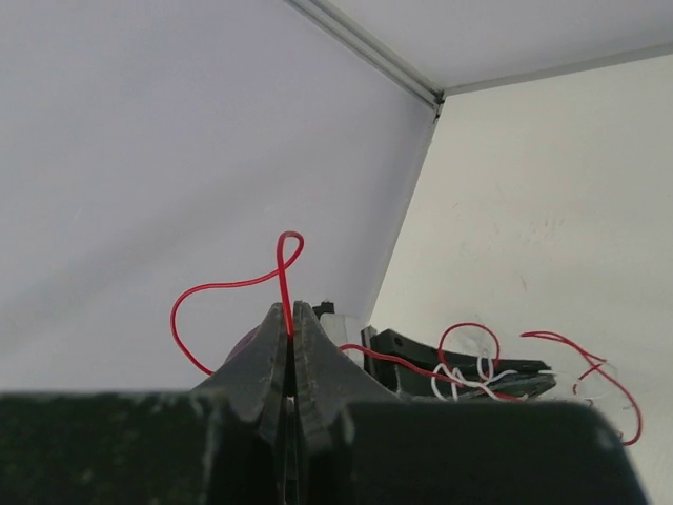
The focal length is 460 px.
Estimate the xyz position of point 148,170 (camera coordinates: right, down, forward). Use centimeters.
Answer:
(-27.0, -11.7, 62.0)

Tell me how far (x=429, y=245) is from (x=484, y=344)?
19.7 centimetres

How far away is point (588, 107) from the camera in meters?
0.638

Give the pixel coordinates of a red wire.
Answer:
(284, 279)

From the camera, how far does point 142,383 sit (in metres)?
0.646

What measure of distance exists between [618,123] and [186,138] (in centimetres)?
57.7

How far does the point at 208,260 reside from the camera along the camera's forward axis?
2.253 ft

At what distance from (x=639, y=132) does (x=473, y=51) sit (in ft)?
0.905

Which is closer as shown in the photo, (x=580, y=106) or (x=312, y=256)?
(x=580, y=106)

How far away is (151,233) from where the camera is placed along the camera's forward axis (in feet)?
2.074

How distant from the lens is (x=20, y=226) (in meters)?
0.534

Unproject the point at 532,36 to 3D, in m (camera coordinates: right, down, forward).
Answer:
(0.271, -0.302, 0.656)

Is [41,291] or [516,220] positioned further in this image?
[516,220]

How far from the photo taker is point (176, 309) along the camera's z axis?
665 mm

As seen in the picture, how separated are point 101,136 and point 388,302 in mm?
524

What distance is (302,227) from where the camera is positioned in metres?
0.780

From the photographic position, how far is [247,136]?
2.307 feet

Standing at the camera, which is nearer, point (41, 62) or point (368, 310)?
point (41, 62)
